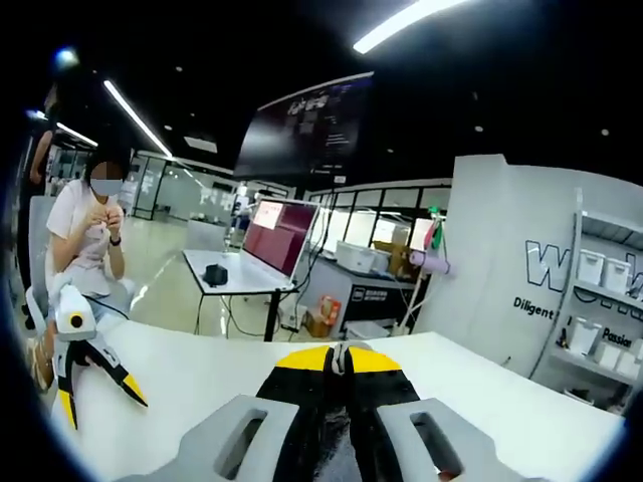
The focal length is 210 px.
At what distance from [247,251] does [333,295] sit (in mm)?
1604

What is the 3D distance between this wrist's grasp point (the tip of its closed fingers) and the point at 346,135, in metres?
0.471

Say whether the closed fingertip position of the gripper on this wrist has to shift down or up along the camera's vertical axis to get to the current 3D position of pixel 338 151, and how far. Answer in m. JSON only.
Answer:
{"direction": "up", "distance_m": 0.293}

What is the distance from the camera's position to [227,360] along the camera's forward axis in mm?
360

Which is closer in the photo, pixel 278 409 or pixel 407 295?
pixel 278 409

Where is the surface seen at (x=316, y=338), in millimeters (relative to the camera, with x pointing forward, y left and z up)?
(2029, 163, -901)

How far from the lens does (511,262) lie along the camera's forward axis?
169.1 centimetres

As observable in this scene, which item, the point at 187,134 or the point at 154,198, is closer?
the point at 187,134

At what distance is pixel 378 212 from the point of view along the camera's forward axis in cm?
453.6

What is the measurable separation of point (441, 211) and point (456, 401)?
340.9 centimetres

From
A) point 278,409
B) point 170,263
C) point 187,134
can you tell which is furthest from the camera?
point 187,134

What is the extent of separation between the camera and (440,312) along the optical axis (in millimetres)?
2219

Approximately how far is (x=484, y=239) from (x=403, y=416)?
2576 millimetres

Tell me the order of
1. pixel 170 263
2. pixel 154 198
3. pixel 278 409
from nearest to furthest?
pixel 278 409, pixel 170 263, pixel 154 198

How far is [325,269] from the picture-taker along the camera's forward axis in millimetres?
2459

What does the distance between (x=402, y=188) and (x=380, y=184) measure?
0.632 metres

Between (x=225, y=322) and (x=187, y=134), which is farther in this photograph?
(x=187, y=134)

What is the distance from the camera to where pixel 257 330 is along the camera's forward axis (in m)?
2.030

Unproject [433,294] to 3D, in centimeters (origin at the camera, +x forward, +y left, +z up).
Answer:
(233.9, -121.7, -53.9)

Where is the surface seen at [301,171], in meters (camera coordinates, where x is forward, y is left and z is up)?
(0.541, 0.084, 0.213)

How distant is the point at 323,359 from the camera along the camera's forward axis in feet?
0.297

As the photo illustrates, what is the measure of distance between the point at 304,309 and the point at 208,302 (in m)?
1.254

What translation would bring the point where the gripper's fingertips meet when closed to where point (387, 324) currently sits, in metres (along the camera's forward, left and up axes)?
(2.248, -0.636, -0.835)

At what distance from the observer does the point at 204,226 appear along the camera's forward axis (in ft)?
10.242

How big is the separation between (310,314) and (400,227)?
2.573 metres

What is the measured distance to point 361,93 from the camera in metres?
0.443

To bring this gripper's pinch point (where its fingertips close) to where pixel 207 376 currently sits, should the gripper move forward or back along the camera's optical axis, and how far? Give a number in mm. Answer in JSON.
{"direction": "forward", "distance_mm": 163}
